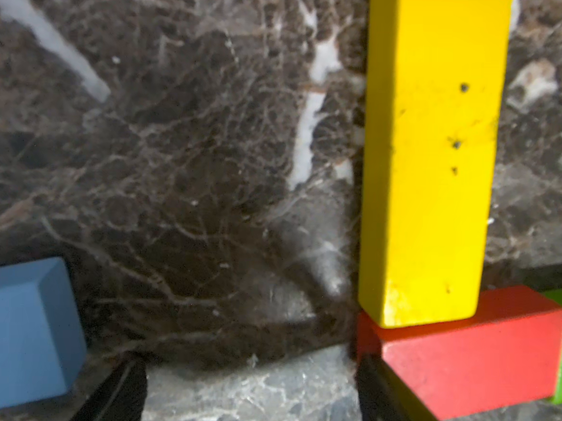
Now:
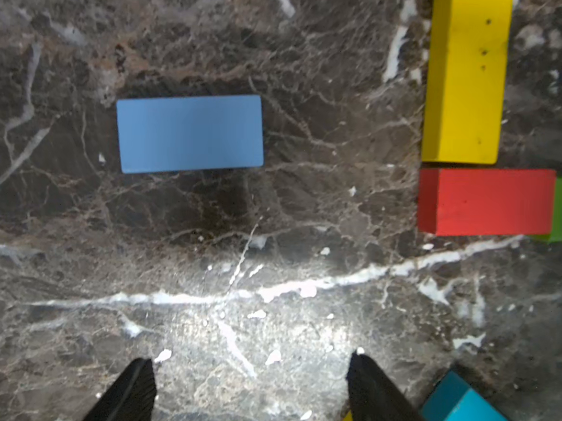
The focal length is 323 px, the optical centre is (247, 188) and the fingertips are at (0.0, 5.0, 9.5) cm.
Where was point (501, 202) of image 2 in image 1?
[482, 373]
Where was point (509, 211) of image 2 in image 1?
[494, 383]
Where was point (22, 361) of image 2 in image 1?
out of view
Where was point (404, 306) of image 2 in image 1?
out of view
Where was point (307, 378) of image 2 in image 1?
out of view
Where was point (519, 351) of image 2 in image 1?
out of view
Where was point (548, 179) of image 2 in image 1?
[554, 327]
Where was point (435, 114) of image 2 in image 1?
[376, 252]
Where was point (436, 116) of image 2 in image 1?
[378, 257]
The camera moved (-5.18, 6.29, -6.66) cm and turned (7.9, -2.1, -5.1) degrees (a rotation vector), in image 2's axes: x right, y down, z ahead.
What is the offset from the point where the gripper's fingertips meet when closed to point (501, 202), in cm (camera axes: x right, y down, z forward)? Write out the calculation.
In image 1: (482, 373)
Lens distortion: small
Without the rotation = (482, 373) rotated by (-7.9, 2.1, 5.1) degrees = (504, 469)
Disparity in y = 469 − 202 = 267 px
Pixels from centre = 469 − 188 = 281 px
Depth = (focal length × move down − pixels from centre × move ahead) ÷ disparity = (323 × 6.29 − 281 × (-6.66)) ÷ 267 = (2031.67 − (-1871.46)) ÷ 267 = 3903.13 ÷ 267 = 14.6 cm
Right of the camera = (x − centre x) × depth ÷ focal length = (501 − 247) × 14.6 ÷ 323 = 11.5 cm
Down from the camera = (y − centre y) × depth ÷ focal length = (202 − 188) × 14.6 ÷ 323 = 0.6 cm
From the fingertips = (right, down, depth) − fingertips = (11.5, 0.6, 14.6) − (0.0, 5.0, 9.5) = (11.5, -4.4, 5.1) cm
Is that point where the fingertips would close? no
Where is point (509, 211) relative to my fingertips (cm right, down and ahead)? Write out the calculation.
In image 1: (494, 383)
Lens distortion: small
Without the rotation = (494, 383) rotated by (-7.9, 2.1, 5.1) degrees = (519, 483)
Disparity in y = 483 − 211 = 272 px
Pixels from centre = 483 − 188 = 295 px
Depth = (focal length × move down − pixels from centre × move ahead) ÷ disparity = (323 × 6.29 − 295 × (-6.66)) ÷ 272 = (2031.67 − (-1964.7)) ÷ 272 = 3996.37 ÷ 272 = 14.7 cm
Right of the camera = (x − centre x) × depth ÷ focal length = (509 − 247) × 14.7 ÷ 323 = 11.9 cm
Down from the camera = (y − centre y) × depth ÷ focal length = (211 − 188) × 14.7 ÷ 323 = 1.0 cm
From the fingertips = (right, down, depth) − fingertips = (11.9, 1.0, 14.7) − (0.0, 5.0, 9.5) = (11.9, -4.0, 5.2) cm
Is that point where the fingertips would close? no
